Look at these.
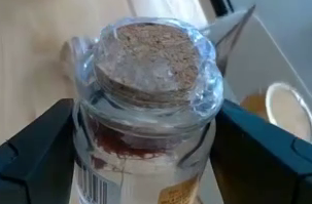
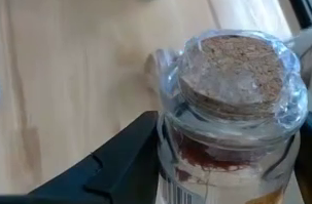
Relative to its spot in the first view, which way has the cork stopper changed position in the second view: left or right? right
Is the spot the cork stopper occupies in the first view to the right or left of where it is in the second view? left
